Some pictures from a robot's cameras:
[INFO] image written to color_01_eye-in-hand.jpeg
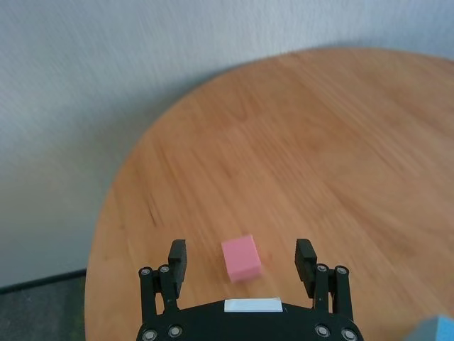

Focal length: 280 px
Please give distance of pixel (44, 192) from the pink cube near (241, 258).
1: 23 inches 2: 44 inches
1
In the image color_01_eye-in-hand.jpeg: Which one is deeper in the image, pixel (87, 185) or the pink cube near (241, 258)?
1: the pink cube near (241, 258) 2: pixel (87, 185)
2
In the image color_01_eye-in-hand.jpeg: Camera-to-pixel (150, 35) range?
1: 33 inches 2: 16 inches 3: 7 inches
2
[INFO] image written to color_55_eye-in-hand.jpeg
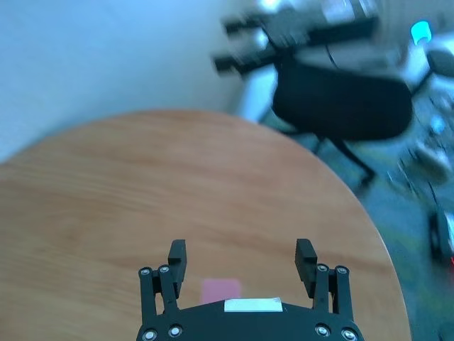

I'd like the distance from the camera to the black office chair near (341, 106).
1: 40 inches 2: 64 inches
1
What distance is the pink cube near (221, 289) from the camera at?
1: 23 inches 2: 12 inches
2
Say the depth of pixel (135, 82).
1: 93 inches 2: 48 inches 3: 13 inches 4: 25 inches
4
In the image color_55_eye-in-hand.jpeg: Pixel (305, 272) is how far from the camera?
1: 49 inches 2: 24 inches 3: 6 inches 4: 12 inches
3
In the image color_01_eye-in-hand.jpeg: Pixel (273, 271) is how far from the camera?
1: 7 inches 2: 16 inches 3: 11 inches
3
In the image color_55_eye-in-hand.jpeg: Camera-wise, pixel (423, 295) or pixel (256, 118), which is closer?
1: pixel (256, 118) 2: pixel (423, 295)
2
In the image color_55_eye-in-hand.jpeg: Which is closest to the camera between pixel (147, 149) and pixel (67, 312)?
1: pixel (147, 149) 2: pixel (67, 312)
2
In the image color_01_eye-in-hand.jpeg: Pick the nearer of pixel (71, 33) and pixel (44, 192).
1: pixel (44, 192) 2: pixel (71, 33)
2
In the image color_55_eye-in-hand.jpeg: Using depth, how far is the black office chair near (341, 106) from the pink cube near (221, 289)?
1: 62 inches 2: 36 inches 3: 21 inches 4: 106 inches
2
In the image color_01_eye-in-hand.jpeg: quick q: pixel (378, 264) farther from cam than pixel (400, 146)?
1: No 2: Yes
1
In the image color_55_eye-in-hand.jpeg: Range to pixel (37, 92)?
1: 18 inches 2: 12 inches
1
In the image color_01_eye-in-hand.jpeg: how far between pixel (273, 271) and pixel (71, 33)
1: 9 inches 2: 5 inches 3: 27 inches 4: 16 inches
4
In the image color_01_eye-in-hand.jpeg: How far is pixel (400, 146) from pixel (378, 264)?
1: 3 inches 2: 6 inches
2
